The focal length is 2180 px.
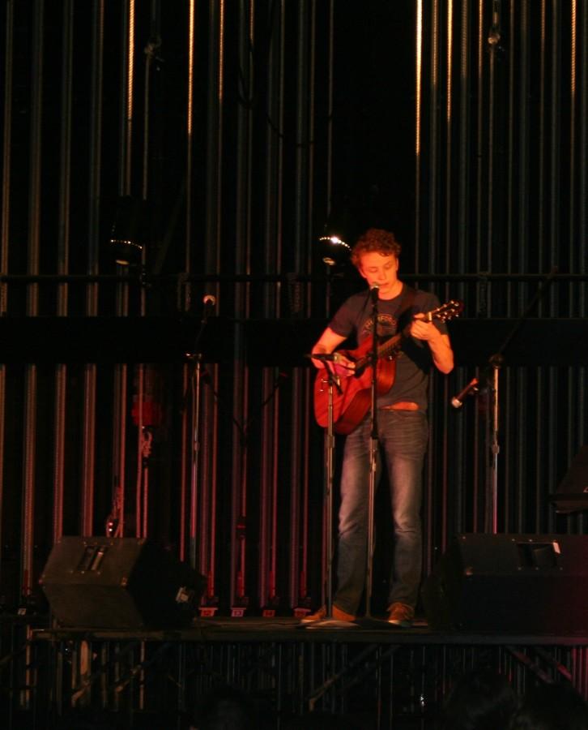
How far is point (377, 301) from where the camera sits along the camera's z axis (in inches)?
402

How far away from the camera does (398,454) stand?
34.1 ft

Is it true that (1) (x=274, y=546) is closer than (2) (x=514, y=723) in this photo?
No

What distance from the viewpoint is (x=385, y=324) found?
10575 mm

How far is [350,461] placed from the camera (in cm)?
1061

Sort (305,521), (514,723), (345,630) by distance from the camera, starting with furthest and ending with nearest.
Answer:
(305,521)
(345,630)
(514,723)

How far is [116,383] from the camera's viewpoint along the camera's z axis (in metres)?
13.4

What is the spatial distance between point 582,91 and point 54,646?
5286 millimetres

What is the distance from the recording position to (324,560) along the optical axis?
42.1 feet

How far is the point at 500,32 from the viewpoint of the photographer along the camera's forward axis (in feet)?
44.5

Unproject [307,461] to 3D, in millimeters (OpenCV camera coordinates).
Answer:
(80, 581, 13079)

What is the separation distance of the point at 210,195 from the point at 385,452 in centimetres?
356

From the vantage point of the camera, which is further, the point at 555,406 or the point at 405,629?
the point at 555,406

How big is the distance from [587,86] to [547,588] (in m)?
4.80

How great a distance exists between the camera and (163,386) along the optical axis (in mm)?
13338

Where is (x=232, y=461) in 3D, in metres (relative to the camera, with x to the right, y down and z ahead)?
(-0.37, 0.58, 13.10)

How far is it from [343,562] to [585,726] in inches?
240

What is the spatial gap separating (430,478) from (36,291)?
2793 millimetres

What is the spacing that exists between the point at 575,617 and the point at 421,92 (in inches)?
188

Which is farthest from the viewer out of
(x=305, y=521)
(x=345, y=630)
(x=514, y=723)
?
(x=305, y=521)

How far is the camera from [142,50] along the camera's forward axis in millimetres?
14026

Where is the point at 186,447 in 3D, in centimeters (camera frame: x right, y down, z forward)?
(-65, 50, 1313)
